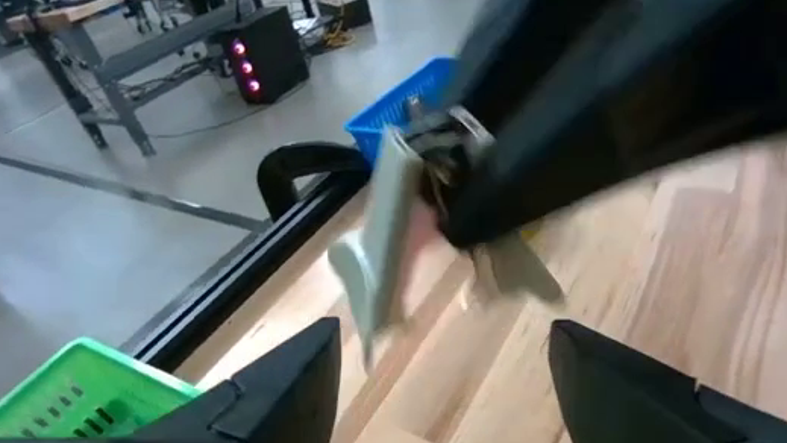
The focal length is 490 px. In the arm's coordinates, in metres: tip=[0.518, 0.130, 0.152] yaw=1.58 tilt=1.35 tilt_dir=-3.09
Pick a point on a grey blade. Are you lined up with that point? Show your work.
Grey blade: pixel (369, 276)
Where the gripper would land if it went straight down: (449, 350)
Error right in the picture ≈ -0.014 m
Error up in the picture ≈ 0.003 m
Picture right, in the arm's axes = (cos(yaw), sin(yaw)) = (cos(1.58), sin(1.58)) = (-0.009, 1.000)
Picture up, in the arm's axes = (-sin(yaw), cos(yaw)) = (-1.000, -0.009)
Move = error right × picture right + error up × picture up = -0.014 × (-0.009, 1.000) + 0.003 × (-1.000, -0.009) = (-0.003, -0.014) m
New position = tip + move = (0.518, 0.130) + (-0.003, -0.014) = (0.515, 0.116) m
Length of the move = √((-0.003)² + (-0.014)²) = 0.014 m
Lined up (within 0.02 m)? 0.014 < 0.02, so yes
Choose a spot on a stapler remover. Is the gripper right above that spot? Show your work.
Stapler remover: pixel (376, 248)
Where the gripper would land if it went straight down: (449, 350)
Error right in the picture ≈ -0.011 m
Error up in the picture ≈ 0.004 m
Picture right, in the arm's axes = (cos(yaw), sin(yaw)) = (cos(1.58), sin(1.58)) = (-0.009, 1.000)
Picture up, in the arm's axes = (-sin(yaw), cos(yaw)) = (-1.000, -0.009)
Move = error right × picture right + error up × picture up = -0.011 × (-0.009, 1.000) + 0.004 × (-1.000, -0.009) = (-0.004, -0.011) m
New position = tip + move = (0.518, 0.130) + (-0.004, -0.011) = (0.514, 0.119) m
Length of the move = √((-0.004)² + (-0.011)²) = 0.012 m
Lined up (within 0.02 m)? 0.012 < 0.02, so yes
